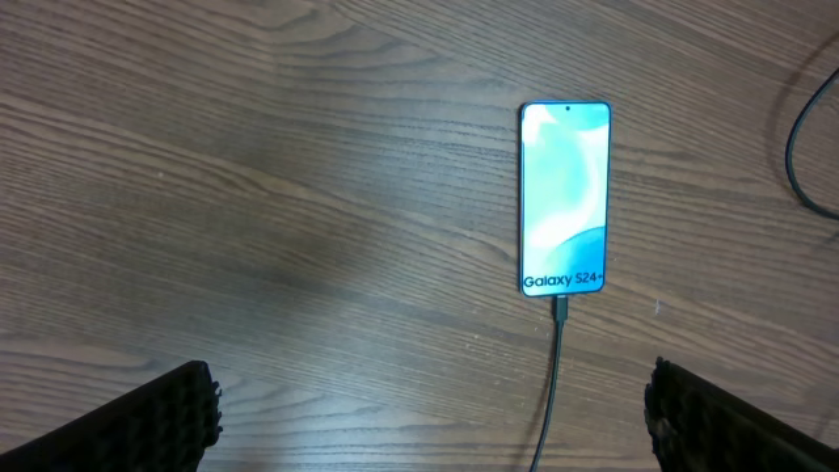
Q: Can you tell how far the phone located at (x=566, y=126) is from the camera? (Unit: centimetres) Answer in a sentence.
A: The phone located at (x=566, y=126) has a depth from the camera of 33.5 centimetres.
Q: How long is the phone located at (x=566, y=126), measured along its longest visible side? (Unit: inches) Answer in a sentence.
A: Along its longest axis, the phone located at (x=566, y=126) measures 6.2 inches.
